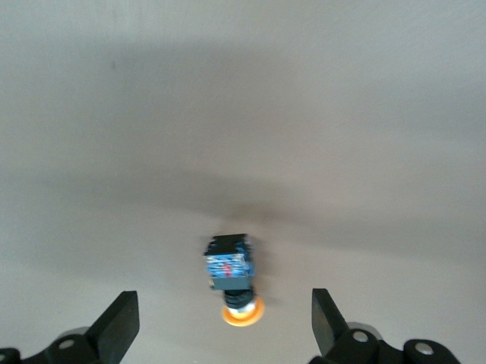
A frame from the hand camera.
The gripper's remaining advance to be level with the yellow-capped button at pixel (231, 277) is 0.081m.
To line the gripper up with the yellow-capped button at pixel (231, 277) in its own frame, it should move 0.001m left and 0.022m down.
